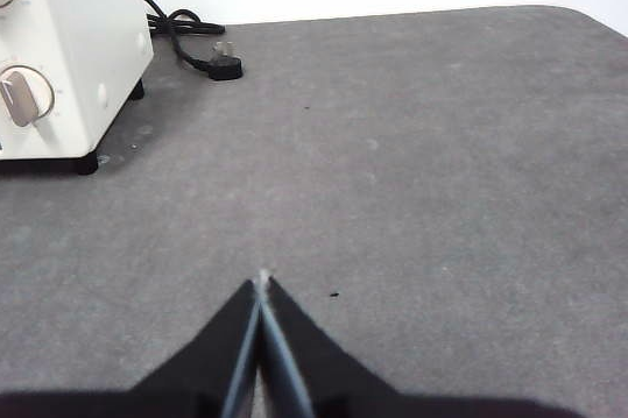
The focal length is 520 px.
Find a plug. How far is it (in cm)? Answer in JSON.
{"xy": [225, 68], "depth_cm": 55.8}
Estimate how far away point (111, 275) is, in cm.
31.2
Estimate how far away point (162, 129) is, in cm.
46.9
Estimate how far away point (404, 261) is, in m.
0.309
